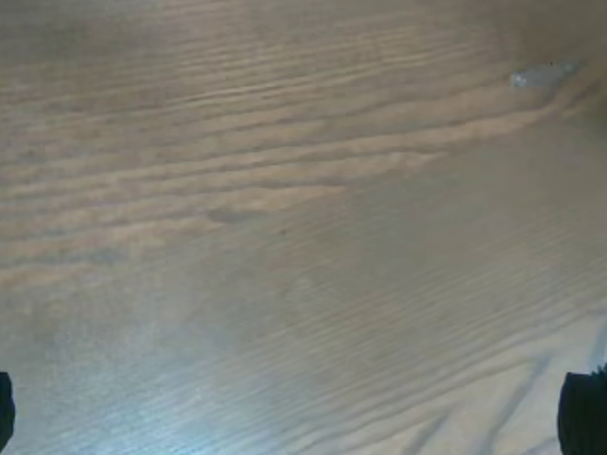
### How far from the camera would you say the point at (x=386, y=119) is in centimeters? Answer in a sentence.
The camera sees the point at (x=386, y=119) at a depth of 48cm.

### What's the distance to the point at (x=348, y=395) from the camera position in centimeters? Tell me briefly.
Measured from the camera, the point at (x=348, y=395) is 43cm away.

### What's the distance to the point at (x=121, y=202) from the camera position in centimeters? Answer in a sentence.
The z-distance from the camera to the point at (x=121, y=202) is 39cm.

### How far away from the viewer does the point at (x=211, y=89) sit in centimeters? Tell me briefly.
Measured from the camera, the point at (x=211, y=89) is 42cm away.

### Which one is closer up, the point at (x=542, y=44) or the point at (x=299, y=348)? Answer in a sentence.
Between the point at (x=542, y=44) and the point at (x=299, y=348), the one more in the foreground is the point at (x=299, y=348).

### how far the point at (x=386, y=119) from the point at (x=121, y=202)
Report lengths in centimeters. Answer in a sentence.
The actual distance between the point at (x=386, y=119) and the point at (x=121, y=202) is close to 22cm.

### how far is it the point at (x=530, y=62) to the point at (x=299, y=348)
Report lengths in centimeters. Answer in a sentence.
The Euclidean distance from the point at (x=530, y=62) to the point at (x=299, y=348) measures 35cm.

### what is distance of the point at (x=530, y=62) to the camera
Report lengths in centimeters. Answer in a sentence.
From the viewpoint of this photo, the point at (x=530, y=62) is 56cm away.

